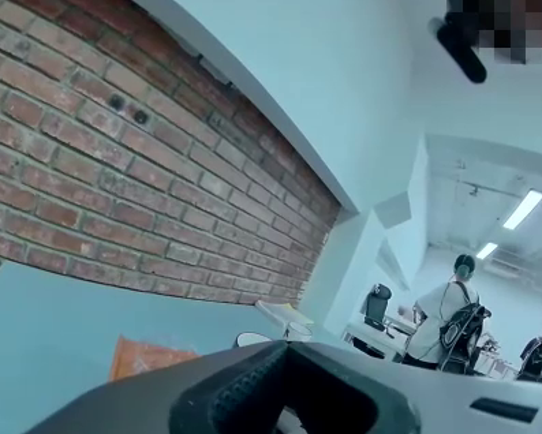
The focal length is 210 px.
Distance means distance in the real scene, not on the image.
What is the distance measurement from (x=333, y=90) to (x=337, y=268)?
33.22 inches

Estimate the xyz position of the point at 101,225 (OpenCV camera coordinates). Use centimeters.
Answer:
(-42.0, 1.1, 43.5)

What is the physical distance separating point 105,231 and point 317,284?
3.254 feet

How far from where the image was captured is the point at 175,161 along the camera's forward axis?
1.767 ft

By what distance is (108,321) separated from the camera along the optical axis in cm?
33.4

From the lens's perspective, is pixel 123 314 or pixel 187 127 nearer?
pixel 123 314

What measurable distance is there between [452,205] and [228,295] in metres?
4.15

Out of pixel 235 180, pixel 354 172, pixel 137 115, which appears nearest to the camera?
pixel 137 115

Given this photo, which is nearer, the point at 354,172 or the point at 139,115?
the point at 139,115

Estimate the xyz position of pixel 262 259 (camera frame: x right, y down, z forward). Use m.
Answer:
(-0.035, 0.179, 0.844)

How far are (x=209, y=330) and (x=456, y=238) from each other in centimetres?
576.2

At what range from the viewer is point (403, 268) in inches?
99.48

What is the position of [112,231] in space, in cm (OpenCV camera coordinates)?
(-40.2, 2.6, 45.5)

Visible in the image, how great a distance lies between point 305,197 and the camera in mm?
940

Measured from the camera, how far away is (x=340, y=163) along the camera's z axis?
83.7cm

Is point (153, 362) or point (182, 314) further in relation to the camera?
point (182, 314)

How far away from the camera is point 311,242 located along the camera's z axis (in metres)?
1.06

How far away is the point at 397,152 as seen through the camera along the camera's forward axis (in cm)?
107.8

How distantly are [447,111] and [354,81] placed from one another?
0.89 m

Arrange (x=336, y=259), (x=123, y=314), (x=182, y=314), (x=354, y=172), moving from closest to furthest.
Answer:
(x=123, y=314)
(x=182, y=314)
(x=354, y=172)
(x=336, y=259)

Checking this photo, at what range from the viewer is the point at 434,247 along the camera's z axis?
457.3cm

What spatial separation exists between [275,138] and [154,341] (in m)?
0.72

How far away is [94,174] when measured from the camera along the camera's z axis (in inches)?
16.03
